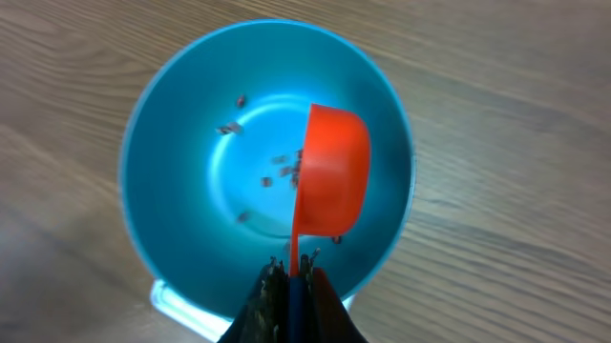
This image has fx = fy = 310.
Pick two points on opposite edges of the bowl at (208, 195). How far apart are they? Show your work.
Real size ≈ 15.3 cm
Edge pixels: (242, 23), (281, 258)
Size in pixels = √((281 - 242)² + (258 - 23)²) = 238 px
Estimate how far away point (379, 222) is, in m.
0.179
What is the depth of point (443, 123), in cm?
25.0
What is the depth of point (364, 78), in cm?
17.3
